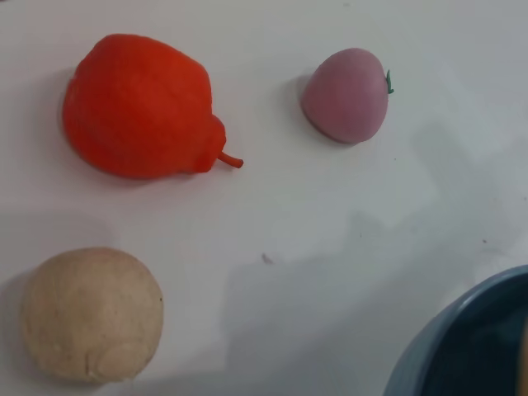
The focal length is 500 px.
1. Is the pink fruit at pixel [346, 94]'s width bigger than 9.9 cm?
No.
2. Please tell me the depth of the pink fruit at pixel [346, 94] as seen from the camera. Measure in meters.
Depth: 0.322 m.
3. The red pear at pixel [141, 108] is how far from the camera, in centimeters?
Approximately 24.1 cm.
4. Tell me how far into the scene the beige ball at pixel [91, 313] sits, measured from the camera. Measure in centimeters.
Somewhere near 20.2 cm.
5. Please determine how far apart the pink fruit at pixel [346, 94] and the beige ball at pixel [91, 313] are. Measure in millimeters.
About 205 mm apart.
